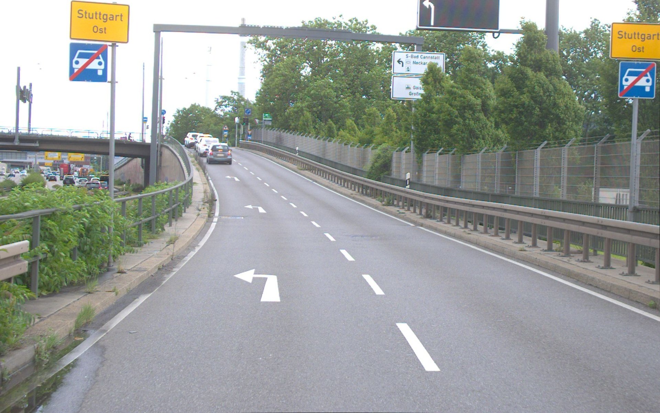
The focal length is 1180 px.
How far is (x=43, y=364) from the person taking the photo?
9654mm

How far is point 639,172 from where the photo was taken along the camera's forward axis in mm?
20891

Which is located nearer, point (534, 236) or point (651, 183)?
point (651, 183)

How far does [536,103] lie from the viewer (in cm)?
2930

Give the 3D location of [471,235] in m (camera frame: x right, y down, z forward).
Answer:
(3.54, 0.82, 28.98)

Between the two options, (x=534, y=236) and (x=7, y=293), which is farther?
(x=534, y=236)

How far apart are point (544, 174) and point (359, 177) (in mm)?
33436

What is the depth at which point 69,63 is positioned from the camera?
1783 cm

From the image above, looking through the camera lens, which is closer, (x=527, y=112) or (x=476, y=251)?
(x=476, y=251)

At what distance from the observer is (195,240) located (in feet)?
83.3

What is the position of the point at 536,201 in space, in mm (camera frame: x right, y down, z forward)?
(4935, -10, 27799)

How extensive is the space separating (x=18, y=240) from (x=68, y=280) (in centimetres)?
316

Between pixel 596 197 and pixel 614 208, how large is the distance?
2372 millimetres

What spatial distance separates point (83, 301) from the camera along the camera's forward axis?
13.5 meters

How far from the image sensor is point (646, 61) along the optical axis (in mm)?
19279

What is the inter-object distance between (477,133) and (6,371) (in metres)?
29.6

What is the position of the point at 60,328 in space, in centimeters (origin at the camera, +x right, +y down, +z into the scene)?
(-255, 119, 1123)

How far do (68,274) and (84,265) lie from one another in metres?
0.31

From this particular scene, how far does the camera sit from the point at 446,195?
1434 inches

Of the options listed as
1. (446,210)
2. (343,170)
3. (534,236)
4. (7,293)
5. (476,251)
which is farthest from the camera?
(343,170)

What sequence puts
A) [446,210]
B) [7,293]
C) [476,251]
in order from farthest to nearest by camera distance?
1. [446,210]
2. [476,251]
3. [7,293]

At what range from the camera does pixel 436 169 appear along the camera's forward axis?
1767 inches

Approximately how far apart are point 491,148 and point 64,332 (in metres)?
27.6
